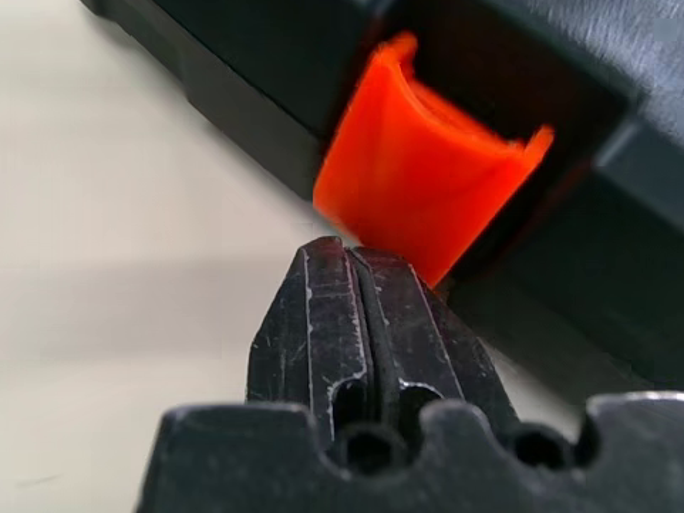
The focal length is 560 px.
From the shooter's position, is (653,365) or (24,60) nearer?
(653,365)

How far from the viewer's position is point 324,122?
9.6 cm

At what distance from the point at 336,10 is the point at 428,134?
24 mm

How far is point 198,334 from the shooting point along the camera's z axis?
0.11 metres

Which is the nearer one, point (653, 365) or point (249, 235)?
point (653, 365)

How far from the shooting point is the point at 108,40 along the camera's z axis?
5.74 inches

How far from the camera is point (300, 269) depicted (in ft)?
0.27

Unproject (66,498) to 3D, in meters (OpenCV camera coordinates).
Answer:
(-0.047, 0.041, 0.093)

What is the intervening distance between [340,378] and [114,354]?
0.06 metres

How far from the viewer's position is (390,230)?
0.09 metres

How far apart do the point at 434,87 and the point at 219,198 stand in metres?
0.06

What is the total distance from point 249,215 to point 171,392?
44 mm

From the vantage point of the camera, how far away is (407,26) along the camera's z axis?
0.271ft

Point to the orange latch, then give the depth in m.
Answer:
(427, 174), 0.077 m

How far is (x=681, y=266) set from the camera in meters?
0.07

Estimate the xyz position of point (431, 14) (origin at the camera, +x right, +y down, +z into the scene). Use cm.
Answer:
(1.3, -3.5, 8.1)

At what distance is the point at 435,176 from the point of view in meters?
0.08

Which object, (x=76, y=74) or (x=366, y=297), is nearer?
(x=366, y=297)
